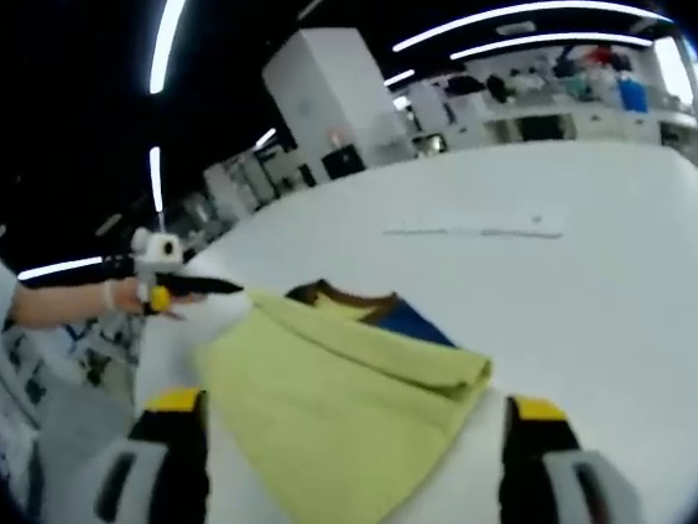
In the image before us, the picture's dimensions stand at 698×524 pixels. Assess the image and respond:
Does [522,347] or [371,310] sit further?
[371,310]

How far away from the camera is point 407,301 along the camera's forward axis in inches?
10.91

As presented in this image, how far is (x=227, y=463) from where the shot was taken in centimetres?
16.8

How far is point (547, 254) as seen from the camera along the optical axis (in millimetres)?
230

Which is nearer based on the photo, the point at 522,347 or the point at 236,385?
the point at 522,347

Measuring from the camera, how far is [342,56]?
2.389m

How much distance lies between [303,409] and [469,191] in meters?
0.480

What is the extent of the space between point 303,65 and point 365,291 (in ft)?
10.186

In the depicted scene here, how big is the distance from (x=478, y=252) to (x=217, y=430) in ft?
1.211

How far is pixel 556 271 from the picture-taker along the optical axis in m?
0.203

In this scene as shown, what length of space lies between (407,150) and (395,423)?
3329 millimetres

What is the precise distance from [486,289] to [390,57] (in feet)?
18.784

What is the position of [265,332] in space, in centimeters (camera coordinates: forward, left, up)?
(33.5, 11.5, -9.6)

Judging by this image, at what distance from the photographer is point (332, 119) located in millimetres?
2619

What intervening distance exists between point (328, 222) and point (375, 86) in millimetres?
2964

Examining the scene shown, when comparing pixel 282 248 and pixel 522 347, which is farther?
pixel 282 248

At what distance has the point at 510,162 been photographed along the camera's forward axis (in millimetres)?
535

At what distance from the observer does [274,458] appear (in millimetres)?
162

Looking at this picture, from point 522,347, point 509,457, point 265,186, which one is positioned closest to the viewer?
point 509,457

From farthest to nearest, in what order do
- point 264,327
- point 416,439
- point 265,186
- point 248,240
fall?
1. point 265,186
2. point 248,240
3. point 264,327
4. point 416,439

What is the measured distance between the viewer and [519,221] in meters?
0.306

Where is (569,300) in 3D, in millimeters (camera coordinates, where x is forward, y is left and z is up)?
(168, -197, -31)

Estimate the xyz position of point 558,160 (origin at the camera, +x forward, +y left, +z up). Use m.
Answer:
(0.437, -0.500, 0.253)
